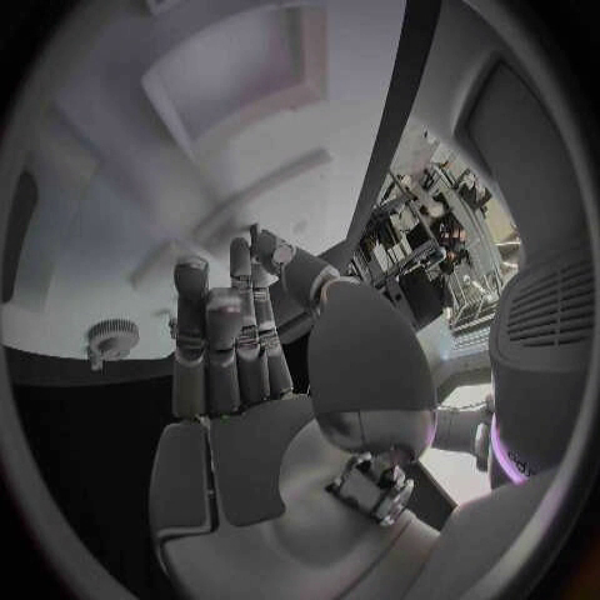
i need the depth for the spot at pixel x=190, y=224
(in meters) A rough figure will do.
Around 0.10 m.
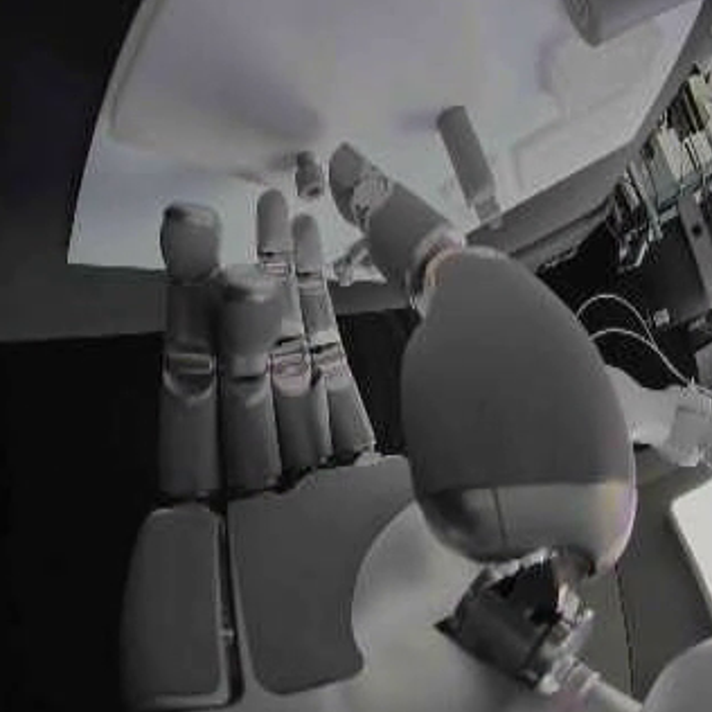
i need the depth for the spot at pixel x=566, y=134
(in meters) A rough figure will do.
Around 0.19 m.
